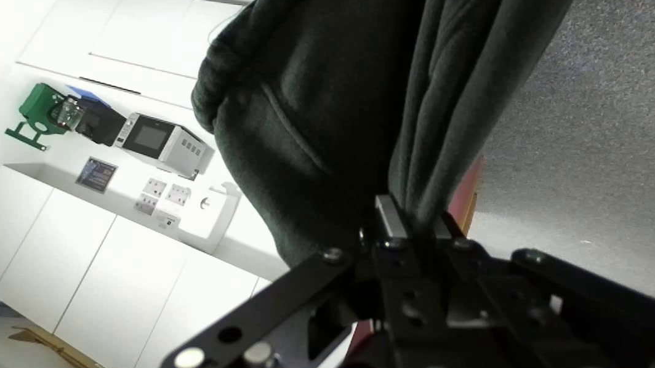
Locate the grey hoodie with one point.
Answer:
(353, 88)

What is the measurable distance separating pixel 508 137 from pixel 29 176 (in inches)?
139.49

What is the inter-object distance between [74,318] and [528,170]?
3.296 metres

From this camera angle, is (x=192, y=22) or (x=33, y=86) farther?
(x=33, y=86)

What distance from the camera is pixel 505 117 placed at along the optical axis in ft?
9.145

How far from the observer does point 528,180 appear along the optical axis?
354.4 cm

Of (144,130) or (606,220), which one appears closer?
(144,130)

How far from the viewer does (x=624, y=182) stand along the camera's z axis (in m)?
2.968

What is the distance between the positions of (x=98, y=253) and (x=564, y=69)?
2.763 meters

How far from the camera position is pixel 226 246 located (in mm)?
2612

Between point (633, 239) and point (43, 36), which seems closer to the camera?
point (43, 36)

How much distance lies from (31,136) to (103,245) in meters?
1.321

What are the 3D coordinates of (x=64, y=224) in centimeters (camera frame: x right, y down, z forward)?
(-164.3, 25.2, 263.0)

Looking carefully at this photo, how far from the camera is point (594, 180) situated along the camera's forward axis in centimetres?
311.3

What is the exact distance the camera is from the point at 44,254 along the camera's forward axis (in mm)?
2591

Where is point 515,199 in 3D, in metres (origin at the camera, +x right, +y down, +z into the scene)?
(1.796, 0.142, 4.047)

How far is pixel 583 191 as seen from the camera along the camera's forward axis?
10.937 ft

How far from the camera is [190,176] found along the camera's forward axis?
9.022ft
